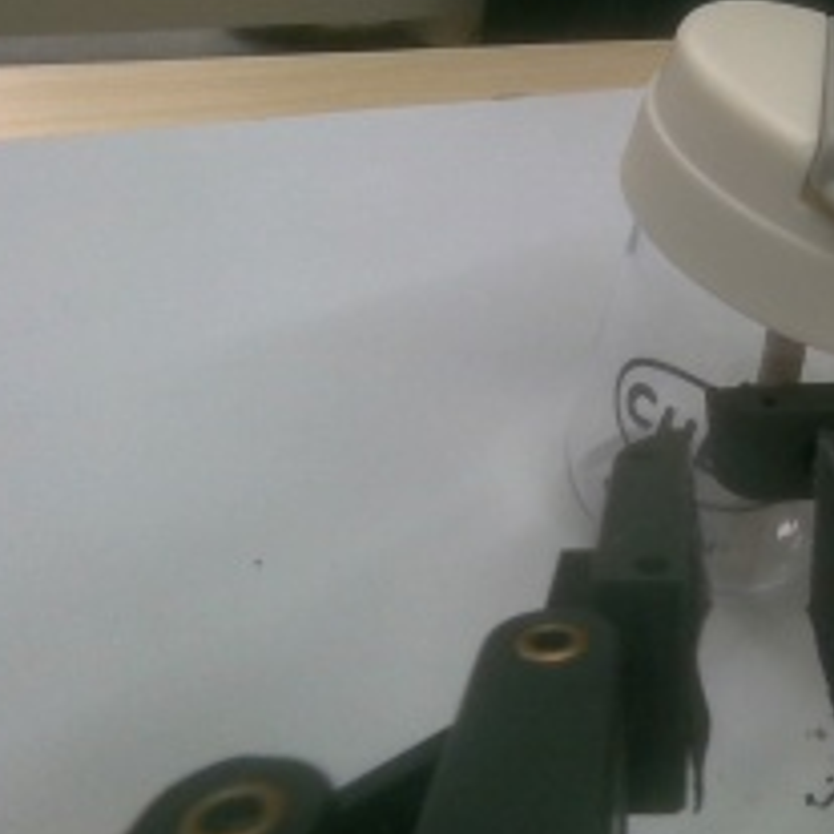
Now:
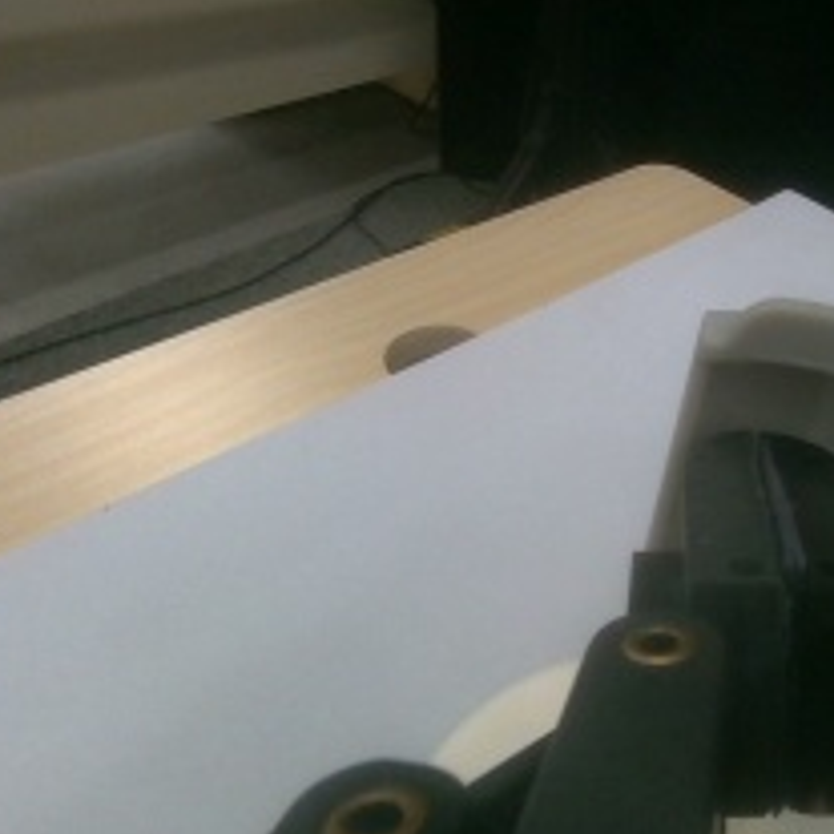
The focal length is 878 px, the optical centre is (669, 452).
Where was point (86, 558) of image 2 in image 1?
[238, 147]
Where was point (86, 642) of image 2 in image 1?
[242, 196]
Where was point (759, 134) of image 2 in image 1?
hidden
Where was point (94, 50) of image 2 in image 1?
out of view
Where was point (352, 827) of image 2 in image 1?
on the gripper
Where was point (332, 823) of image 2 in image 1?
on the gripper
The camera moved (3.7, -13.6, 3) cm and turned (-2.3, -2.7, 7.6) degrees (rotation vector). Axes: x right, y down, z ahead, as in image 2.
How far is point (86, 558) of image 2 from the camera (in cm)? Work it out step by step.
Match in image 1: (238, 147)
Lens distortion: small
With the camera's turn undone = (238, 147) rotated by (2.3, 2.7, -7.6) degrees = (245, 171)
Shift in y = 171 - 558 = -387 px
Pixels from centre = 171 - 452 = -281 px
Depth = (focal length · move down - pixels from centre · move ahead) / shift = (878 · (-13.6) - (-281) · 3) / (-387) = (-11940.8 - (-843)) / (-387) = -11097.8 / (-387) = 28.7 cm
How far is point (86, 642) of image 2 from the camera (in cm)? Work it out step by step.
Match in image 1: (242, 196)
Lens distortion: small
With the camera's turn undone = (242, 196) rotated by (2.3, 2.7, -7.6) degrees = (256, 219)
Shift in y = 219 - 642 = -423 px
Pixels from centre = 219 - 452 = -233 px
Depth = (focal length · move down - pixels from centre · move ahead) / shift = (878 · (-13.6) - (-233) · 3) / (-423) = (-11940.8 - (-699)) / (-423) = -11241.8 / (-423) = 26.6 cm
